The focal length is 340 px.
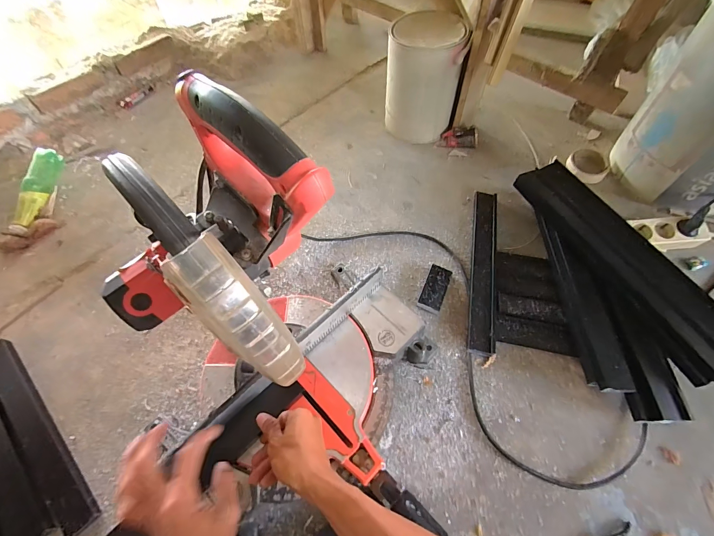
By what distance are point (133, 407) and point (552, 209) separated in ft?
2.76

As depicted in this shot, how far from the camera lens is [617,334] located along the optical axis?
57.6 cm

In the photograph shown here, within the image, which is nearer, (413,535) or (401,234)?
(413,535)

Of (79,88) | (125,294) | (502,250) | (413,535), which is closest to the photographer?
(413,535)

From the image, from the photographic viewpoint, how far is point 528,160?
852 millimetres

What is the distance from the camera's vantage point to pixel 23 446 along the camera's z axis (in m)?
0.53

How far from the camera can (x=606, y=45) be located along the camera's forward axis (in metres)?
0.74

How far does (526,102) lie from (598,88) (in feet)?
0.55

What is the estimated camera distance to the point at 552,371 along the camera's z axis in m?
0.59

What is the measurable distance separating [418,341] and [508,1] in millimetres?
635

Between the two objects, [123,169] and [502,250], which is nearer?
[123,169]

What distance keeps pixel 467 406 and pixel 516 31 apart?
69.1cm

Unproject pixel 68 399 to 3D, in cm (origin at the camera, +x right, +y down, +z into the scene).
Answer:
(-50.6, 23.0, 58.8)

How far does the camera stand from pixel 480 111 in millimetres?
918

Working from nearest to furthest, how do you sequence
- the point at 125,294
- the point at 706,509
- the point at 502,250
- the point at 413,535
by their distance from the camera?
the point at 413,535, the point at 125,294, the point at 706,509, the point at 502,250

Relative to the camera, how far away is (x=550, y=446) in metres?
0.54

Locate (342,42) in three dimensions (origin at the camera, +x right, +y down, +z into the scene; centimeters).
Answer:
(-4.8, -75.4, 114.0)

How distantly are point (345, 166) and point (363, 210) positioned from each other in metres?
0.15

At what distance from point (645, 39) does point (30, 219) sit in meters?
1.37

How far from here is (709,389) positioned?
1.829ft

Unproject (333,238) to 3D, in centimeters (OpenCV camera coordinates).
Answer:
(-5.2, -6.6, 75.5)

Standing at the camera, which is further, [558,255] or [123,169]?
[558,255]

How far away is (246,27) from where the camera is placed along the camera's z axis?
102.2 cm
